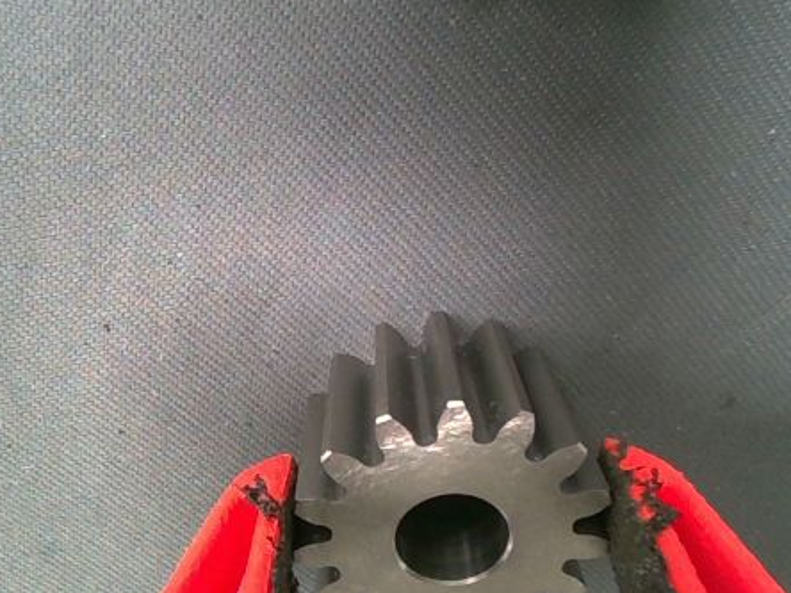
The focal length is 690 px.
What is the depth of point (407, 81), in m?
0.092
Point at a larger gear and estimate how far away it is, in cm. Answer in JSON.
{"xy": [451, 481], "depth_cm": 8.0}
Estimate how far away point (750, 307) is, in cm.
10.7
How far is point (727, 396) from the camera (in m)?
0.113
